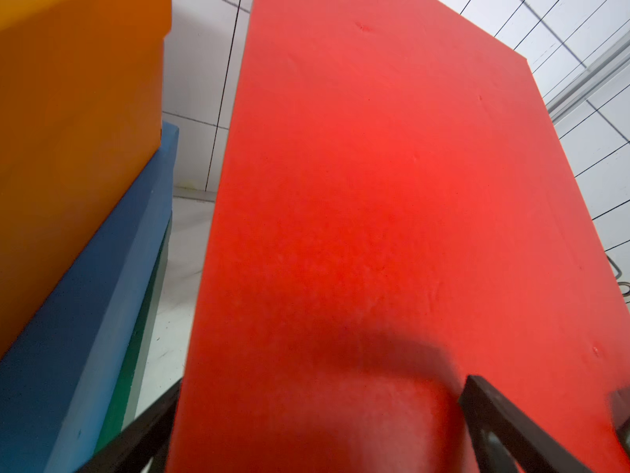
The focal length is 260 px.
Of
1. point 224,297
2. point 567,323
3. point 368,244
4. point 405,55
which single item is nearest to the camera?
point 224,297

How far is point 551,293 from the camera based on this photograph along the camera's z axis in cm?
13.3

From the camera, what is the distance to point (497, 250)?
0.414ft

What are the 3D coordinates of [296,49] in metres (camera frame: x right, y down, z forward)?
(-0.008, -0.078, 0.118)

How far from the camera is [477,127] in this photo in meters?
0.16

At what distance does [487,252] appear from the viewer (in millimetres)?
122

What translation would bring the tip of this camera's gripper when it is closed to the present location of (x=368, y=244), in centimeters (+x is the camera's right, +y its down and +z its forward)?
(1.7, -4.8, 0.1)

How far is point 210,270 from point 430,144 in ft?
0.39

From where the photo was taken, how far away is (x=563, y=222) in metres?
0.16

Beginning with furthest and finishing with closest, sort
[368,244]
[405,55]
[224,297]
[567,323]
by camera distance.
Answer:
[405,55] → [567,323] → [368,244] → [224,297]

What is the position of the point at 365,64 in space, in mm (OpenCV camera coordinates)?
(26, -82, 134)

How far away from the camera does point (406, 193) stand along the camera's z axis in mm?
113

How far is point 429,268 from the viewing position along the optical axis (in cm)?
10.4

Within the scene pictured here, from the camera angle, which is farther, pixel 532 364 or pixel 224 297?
pixel 532 364

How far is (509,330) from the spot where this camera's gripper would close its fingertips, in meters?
0.08

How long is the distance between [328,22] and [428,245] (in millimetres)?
115

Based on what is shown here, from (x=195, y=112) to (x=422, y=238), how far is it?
16.05 inches

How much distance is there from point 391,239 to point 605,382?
5.30 inches

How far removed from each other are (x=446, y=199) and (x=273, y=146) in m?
0.08

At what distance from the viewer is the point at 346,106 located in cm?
11.7

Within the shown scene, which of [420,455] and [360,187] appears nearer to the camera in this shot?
[420,455]

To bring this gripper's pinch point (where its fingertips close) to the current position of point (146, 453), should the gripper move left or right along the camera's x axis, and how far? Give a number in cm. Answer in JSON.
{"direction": "left", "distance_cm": 4.3}

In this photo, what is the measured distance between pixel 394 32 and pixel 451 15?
79mm

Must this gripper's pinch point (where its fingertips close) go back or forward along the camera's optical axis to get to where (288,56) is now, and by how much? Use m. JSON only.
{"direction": "forward", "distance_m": 0.019}

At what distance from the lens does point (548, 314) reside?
0.13m

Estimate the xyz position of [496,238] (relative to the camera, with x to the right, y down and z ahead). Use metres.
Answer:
(0.090, 0.001, 0.129)

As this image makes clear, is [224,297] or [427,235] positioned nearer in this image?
[224,297]
